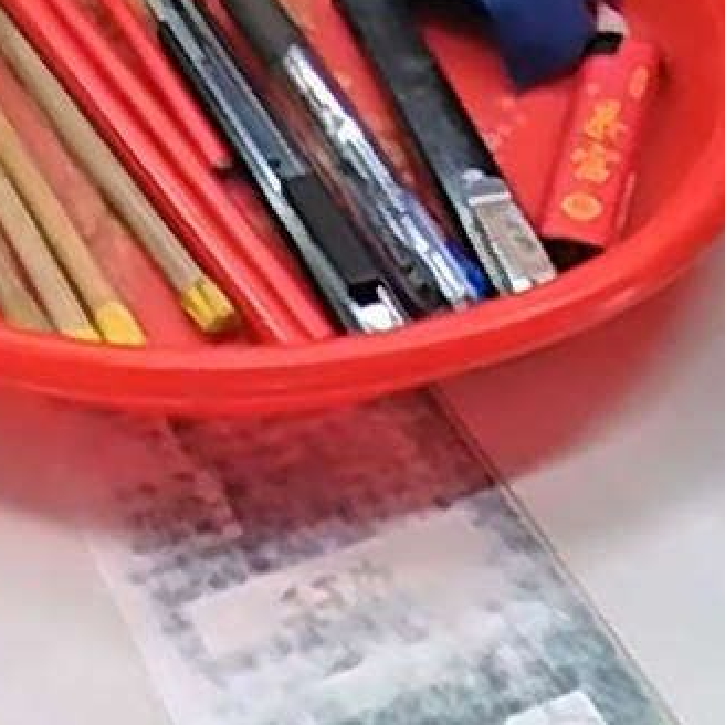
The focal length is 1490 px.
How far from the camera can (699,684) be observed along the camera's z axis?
269 mm

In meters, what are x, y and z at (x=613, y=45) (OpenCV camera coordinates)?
(0.061, -0.078, 0.383)

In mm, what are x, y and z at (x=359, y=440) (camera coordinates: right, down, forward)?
(-1, 16, 301)

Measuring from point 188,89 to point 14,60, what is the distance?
0.147 ft

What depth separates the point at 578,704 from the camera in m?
0.264

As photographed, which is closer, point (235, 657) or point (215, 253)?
point (235, 657)

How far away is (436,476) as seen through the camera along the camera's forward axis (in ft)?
0.972

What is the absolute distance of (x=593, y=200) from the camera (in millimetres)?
337

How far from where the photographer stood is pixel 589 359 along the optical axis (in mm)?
319

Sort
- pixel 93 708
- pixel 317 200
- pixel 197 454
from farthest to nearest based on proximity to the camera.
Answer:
pixel 317 200, pixel 197 454, pixel 93 708

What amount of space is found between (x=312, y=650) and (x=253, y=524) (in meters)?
0.030

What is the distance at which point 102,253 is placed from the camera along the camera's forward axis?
32.3 centimetres

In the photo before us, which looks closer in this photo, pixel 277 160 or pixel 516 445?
pixel 516 445

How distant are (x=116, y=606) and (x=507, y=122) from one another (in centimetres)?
16.3

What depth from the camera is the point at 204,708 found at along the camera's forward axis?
255 mm

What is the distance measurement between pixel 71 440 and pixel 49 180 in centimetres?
7.5

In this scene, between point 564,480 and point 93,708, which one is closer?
point 93,708

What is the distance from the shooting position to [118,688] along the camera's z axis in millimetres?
257

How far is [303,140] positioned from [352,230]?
32 millimetres

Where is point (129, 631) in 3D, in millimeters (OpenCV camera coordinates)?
(-42, 48, 264)

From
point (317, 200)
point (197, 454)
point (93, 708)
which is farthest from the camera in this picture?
point (317, 200)

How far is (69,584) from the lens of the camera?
27.0cm

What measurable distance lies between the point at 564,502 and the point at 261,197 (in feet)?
0.319
